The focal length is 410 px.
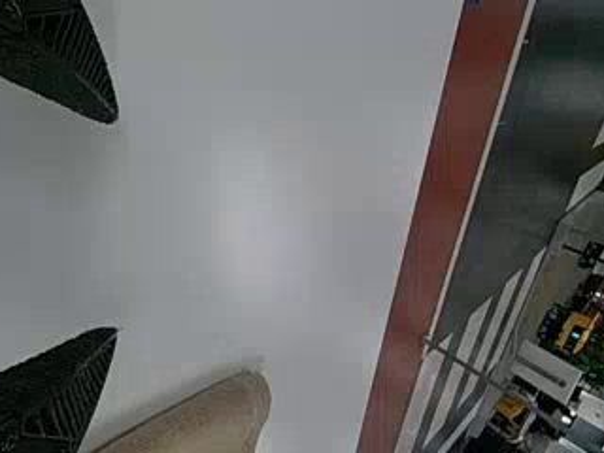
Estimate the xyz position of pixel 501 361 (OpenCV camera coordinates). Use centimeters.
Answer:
(307.4, 209.4, 648.5)

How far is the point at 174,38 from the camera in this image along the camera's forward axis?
232 mm

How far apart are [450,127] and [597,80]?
10.343 feet

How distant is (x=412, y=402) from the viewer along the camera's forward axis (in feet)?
13.711

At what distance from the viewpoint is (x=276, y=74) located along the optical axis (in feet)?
0.958

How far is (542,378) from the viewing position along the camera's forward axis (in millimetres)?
6430

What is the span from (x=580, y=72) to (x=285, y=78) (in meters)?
4.565

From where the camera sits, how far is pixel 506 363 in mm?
6660

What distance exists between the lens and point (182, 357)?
33.4 centimetres

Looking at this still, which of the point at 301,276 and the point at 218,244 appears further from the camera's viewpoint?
the point at 301,276

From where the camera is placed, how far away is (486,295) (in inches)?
179.10

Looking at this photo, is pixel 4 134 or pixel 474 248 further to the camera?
pixel 474 248

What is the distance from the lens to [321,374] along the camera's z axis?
0.519 meters

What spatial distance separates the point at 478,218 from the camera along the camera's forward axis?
337.5 cm

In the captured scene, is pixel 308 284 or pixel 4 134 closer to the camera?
pixel 4 134

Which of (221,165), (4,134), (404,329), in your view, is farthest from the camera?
(404,329)

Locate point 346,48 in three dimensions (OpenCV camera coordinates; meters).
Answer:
(0.035, -0.144, 0.330)

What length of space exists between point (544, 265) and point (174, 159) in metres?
6.929

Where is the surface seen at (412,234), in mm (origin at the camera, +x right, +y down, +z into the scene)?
(695, 54, 2639)

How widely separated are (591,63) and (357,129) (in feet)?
15.618

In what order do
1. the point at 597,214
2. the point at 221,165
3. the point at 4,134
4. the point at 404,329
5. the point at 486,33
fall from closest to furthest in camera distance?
the point at 4,134, the point at 221,165, the point at 486,33, the point at 404,329, the point at 597,214

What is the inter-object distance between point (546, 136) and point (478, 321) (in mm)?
2098

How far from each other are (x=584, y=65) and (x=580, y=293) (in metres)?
5.872
